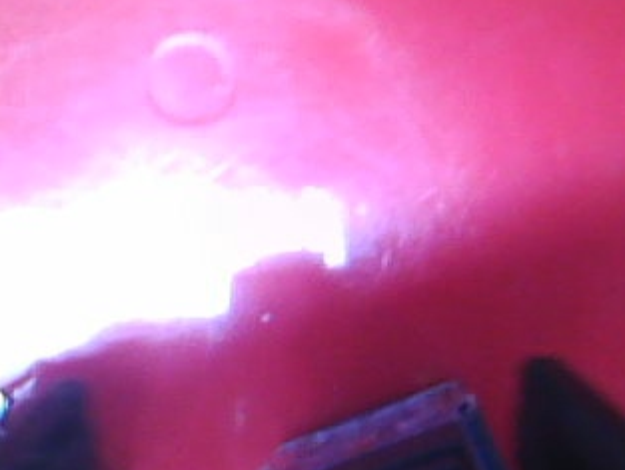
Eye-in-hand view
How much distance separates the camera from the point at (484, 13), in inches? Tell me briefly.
About 6.2 inches from the camera.
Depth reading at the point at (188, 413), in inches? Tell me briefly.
Somewhere near 6.7 inches.
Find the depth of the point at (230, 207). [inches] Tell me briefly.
Close to 6.5 inches.
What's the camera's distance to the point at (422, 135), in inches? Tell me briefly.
6.3 inches.
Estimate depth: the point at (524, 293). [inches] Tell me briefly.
Looks like 6.3 inches.
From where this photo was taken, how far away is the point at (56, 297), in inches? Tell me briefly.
I'd estimate 6.7 inches.
